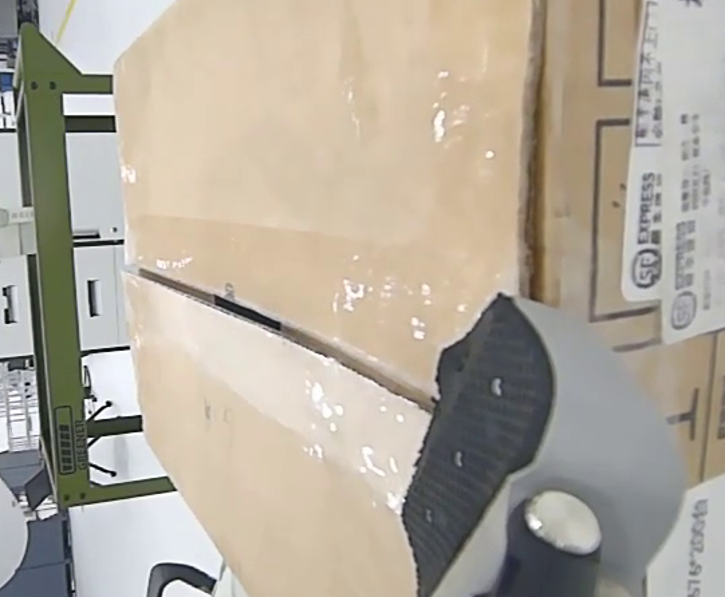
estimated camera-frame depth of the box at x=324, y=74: 15.3 cm
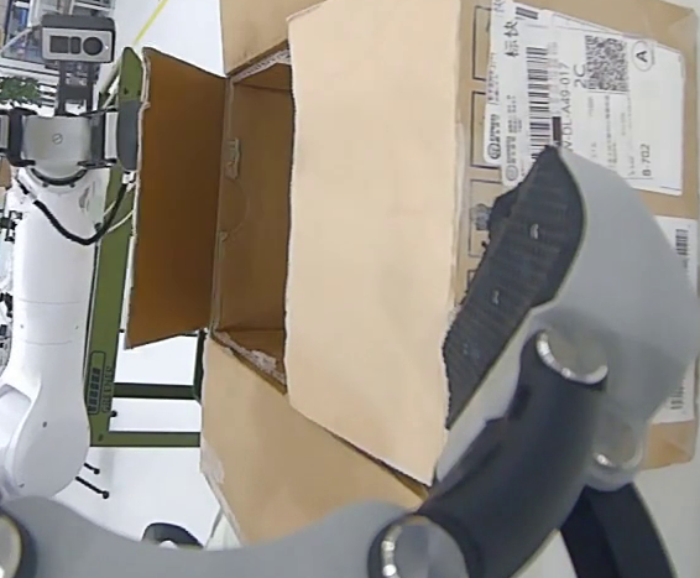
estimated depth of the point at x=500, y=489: 7.5 cm
